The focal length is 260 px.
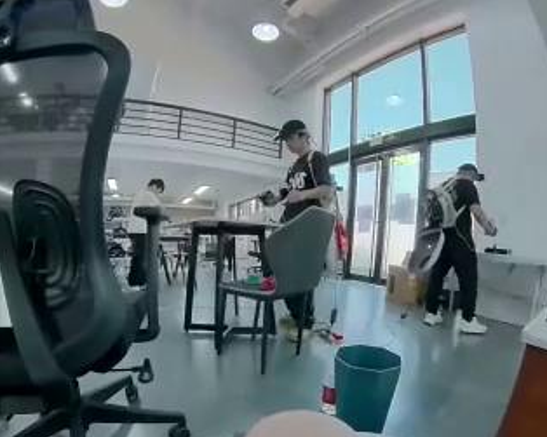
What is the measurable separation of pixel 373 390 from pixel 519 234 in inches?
121.92

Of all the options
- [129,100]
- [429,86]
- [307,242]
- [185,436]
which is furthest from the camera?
[129,100]

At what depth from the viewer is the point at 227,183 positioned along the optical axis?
6547 mm

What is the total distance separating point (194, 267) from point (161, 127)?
14.868 feet

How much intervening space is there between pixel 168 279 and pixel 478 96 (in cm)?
515.3

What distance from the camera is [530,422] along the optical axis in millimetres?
333

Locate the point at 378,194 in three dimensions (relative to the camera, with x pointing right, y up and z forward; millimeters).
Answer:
(1849, 497, 4603)

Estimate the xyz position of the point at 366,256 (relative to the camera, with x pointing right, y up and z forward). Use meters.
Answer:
(1.710, -0.650, 4.646)

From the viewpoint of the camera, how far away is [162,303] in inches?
99.85

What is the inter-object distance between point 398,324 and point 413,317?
38.0 centimetres

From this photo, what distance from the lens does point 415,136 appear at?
4079mm

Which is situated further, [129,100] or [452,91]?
[129,100]

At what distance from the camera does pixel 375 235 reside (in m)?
4.546

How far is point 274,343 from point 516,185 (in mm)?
3263

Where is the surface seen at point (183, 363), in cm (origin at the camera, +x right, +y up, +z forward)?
(-49.6, -73.2, 121.3)

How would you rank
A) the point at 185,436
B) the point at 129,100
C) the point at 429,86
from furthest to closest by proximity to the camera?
the point at 129,100, the point at 429,86, the point at 185,436

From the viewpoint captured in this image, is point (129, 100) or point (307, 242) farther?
point (129, 100)

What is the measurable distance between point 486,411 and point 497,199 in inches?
113.18

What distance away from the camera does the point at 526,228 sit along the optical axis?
2303 mm

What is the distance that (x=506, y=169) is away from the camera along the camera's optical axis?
2.614 metres

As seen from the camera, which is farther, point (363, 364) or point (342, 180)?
point (342, 180)

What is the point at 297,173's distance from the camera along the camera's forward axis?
2052mm

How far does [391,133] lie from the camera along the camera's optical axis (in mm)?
4505
